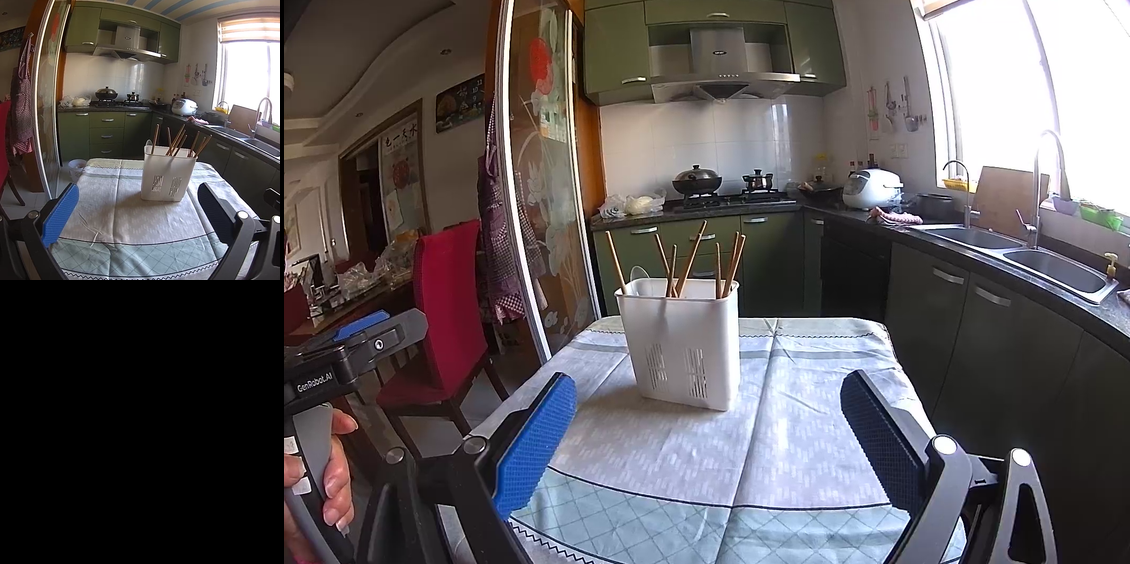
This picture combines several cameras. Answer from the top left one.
<question>Find the depth of the worktop at (x=130, y=216).
(1) 0.35m (2) 2.87m (3) 0.71m (4) 1.42m</question>
<answer>1</answer>
<question>Determine the distance from the utensil holder at (x=168, y=176) to the worktop at (x=130, y=216).
(1) 0.38m (2) 0.24m (3) 0.10m (4) 0.15m</question>
<answer>4</answer>
<question>At what distance from the camera does the utensil holder at (x=168, y=176) appear?
(1) 1.43m (2) 0.74m (3) 0.20m (4) 0.39m</question>
<answer>4</answer>
<question>distance from camera to the point at (x=131, y=115)?
(1) 1.93m (2) 1.22m</question>
<answer>1</answer>
<question>If I'm looking through this camera, how far away is the point at (x=102, y=38)?
(1) 4.06m (2) 1.85m</question>
<answer>2</answer>
<question>I'd like the distance from the camera to the point at (x=52, y=55).
(1) 1.00m (2) 0.42m (3) 0.65m (4) 1.54m</question>
<answer>1</answer>
<question>Give me the range from the camera to the point at (x=74, y=143).
(1) 0.99m (2) 1.75m</question>
<answer>2</answer>
